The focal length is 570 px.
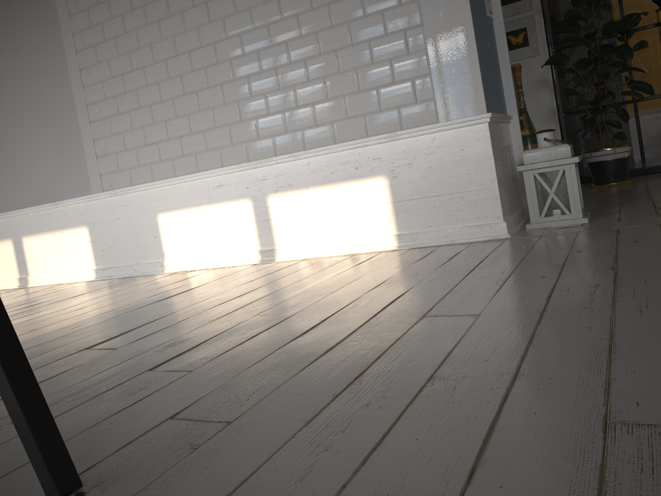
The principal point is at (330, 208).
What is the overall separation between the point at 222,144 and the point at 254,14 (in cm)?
76

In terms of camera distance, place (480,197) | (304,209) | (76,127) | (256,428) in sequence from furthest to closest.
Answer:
1. (76,127)
2. (304,209)
3. (480,197)
4. (256,428)

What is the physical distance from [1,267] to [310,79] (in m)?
3.14

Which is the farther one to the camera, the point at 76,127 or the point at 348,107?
the point at 76,127

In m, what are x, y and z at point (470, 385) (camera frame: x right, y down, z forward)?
(0.26, 0.32, 1.04)

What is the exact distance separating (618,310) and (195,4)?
2880 millimetres

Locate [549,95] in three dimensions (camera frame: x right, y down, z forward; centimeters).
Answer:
(191, -100, 500)

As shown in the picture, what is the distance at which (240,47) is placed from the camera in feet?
10.7

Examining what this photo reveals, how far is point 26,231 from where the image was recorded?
172 inches

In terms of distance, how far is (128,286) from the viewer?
132 inches

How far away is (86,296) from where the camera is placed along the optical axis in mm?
3236

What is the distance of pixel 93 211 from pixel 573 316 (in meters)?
3.47

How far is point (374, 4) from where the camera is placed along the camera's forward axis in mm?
2857

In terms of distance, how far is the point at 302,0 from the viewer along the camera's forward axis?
9.96 feet

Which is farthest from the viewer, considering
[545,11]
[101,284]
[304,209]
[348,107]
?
[545,11]

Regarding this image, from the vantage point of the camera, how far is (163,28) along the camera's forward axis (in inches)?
137

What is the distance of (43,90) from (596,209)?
3743 millimetres

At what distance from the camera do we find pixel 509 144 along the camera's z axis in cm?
312

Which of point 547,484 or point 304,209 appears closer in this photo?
point 547,484

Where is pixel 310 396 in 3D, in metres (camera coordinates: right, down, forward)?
(-0.04, 0.37, 1.12)

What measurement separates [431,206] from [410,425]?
2.02 metres

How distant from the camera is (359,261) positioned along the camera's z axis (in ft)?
9.12

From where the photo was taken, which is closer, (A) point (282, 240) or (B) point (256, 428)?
(B) point (256, 428)
